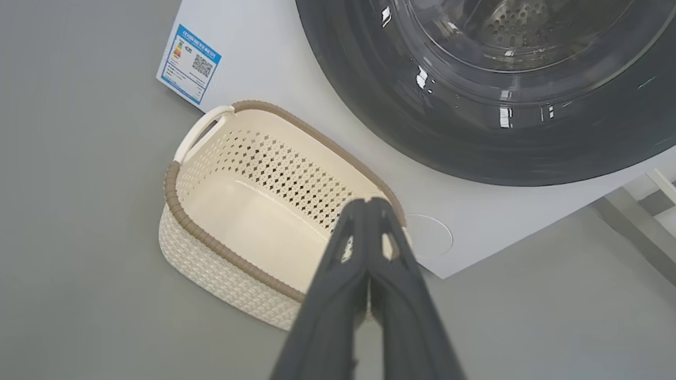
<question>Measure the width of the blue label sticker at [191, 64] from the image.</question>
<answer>7.0 cm</answer>
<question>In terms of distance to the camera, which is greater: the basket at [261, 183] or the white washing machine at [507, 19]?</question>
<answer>the basket</answer>
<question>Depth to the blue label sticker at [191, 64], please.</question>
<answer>55.3 cm</answer>
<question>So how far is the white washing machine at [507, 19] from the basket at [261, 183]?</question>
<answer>41.7 cm</answer>
